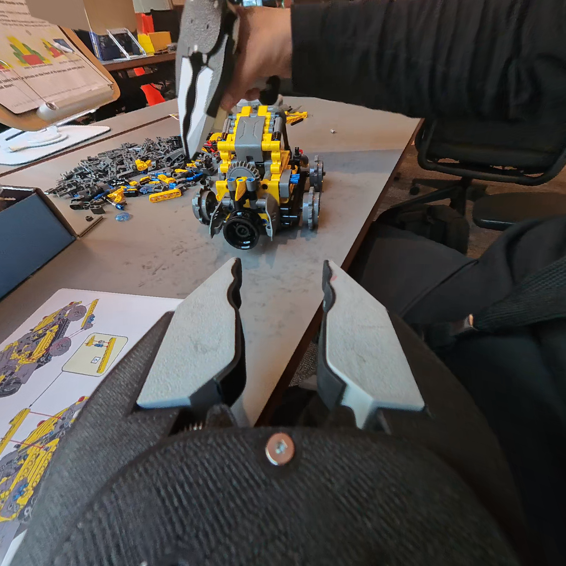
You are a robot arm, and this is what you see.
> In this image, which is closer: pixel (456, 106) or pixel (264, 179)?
pixel (264, 179)
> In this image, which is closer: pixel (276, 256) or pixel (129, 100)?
pixel (276, 256)
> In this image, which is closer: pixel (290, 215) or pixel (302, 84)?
pixel (290, 215)
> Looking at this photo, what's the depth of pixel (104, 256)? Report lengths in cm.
23.8 cm
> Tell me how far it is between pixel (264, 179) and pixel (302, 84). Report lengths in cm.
18.3 cm
